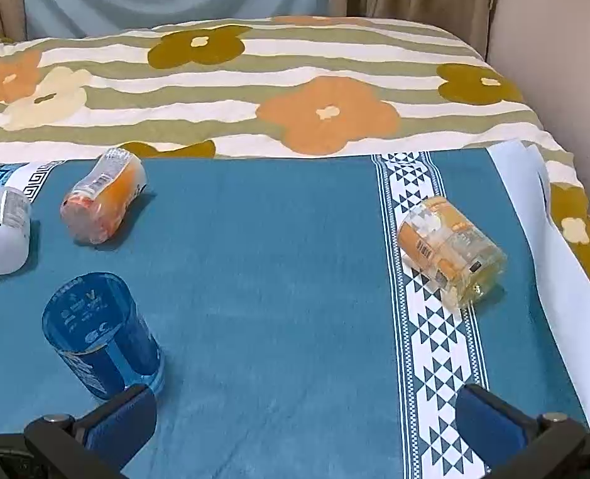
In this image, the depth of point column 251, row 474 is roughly 0.28 metres.
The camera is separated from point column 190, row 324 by 0.37 metres.
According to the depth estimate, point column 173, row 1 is 1.51 metres from the camera.
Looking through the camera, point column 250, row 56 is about 1.10 metres away.
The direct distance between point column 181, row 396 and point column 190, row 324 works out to 0.06 metres.
